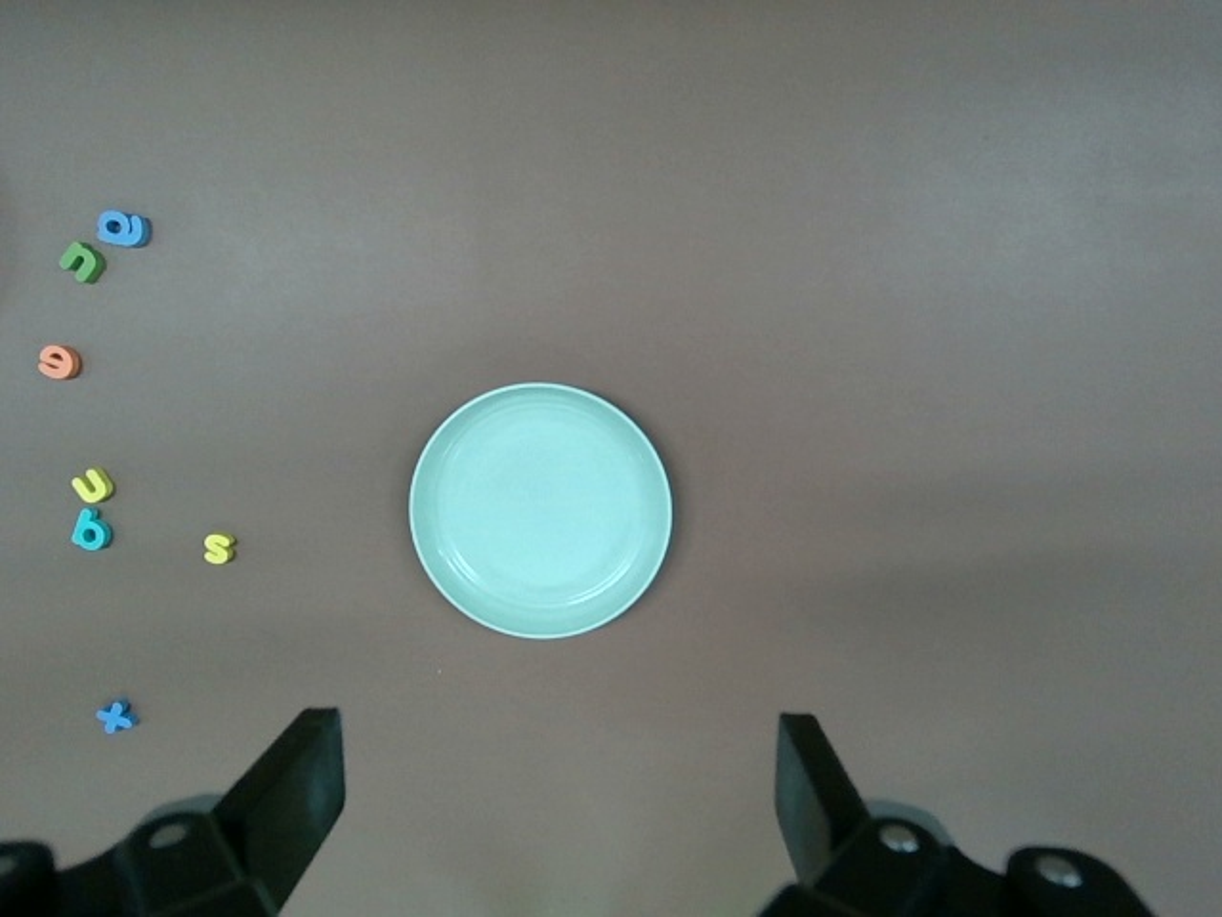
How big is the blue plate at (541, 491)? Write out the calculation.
True size ~ 19.9 cm
Edges: (409, 511), (671, 511)
Apparent size = 671 - 409 = 262 px
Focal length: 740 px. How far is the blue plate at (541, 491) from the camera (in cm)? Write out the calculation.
Depth = focal length * true size / apparent size = 740 * 19.9 / 262 = 56.2 cm
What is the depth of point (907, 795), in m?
0.615
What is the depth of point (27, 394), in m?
0.579
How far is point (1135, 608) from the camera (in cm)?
58.4
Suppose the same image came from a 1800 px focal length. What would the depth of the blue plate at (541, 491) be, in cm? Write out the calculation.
Depth = focal length * true size / apparent size = 1800 * 19.9 / 262 = 136.7 cm
